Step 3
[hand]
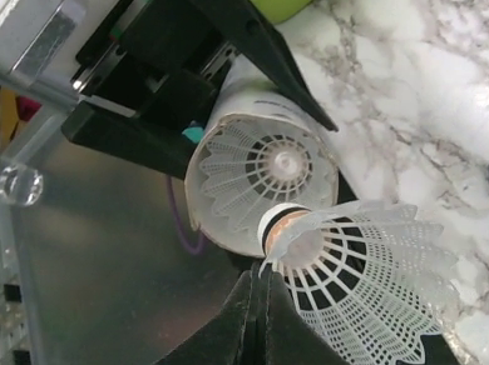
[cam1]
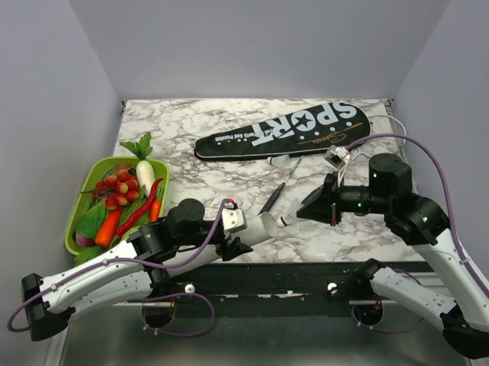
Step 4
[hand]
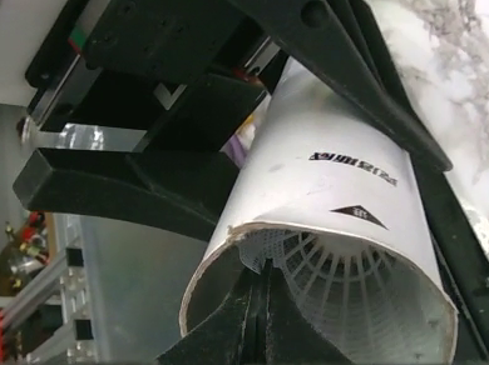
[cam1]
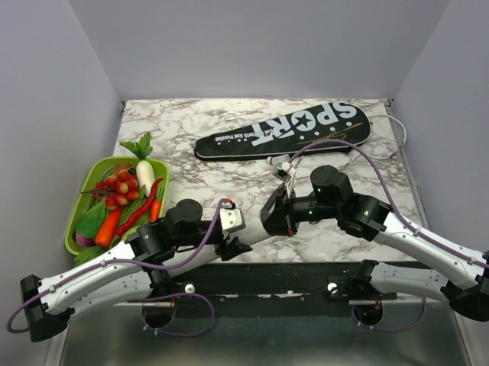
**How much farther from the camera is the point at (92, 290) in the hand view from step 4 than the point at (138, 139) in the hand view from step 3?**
47.0 cm

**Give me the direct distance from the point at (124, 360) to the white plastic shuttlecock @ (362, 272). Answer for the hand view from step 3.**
51.2 cm

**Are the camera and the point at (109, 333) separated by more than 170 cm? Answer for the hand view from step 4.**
no

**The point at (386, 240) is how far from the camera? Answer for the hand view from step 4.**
10.3 cm

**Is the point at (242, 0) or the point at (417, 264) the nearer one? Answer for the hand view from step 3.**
the point at (417, 264)

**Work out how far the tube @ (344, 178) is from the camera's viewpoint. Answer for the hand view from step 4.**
12.4 cm

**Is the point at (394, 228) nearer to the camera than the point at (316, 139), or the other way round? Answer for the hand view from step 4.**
the point at (394, 228)

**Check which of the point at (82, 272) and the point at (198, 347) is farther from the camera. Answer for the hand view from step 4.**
the point at (82, 272)

